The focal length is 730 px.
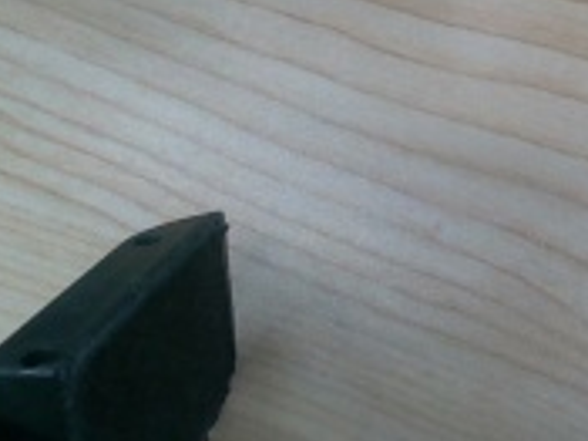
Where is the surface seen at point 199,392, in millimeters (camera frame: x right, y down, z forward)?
(-10, 19, 85)

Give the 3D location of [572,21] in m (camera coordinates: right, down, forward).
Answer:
(0.050, -0.036, 0.124)

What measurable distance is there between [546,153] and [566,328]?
0.030 metres

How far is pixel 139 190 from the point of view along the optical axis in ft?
0.410

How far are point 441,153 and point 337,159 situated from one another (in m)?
0.017

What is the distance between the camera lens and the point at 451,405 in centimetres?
9.8

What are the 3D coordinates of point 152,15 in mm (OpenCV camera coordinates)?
(-25, -38, 143)

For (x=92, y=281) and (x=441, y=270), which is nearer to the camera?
(x=92, y=281)

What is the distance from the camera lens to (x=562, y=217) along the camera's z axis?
10.7cm

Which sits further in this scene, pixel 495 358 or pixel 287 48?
pixel 287 48

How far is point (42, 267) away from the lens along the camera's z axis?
0.122 metres

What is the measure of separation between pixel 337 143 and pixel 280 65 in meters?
0.020

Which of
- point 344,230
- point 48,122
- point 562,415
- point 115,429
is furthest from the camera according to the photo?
point 48,122

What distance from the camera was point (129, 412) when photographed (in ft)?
0.233

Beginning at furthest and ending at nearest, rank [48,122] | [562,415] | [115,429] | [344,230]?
[48,122] → [344,230] → [562,415] → [115,429]

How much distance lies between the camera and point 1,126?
137 mm

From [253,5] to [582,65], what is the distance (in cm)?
6.1

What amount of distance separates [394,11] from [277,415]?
0.243ft

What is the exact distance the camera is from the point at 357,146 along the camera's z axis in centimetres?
12.0

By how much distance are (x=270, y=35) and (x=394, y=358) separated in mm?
65

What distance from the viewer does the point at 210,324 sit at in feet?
0.285

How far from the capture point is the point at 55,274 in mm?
121

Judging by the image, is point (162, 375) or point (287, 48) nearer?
point (162, 375)
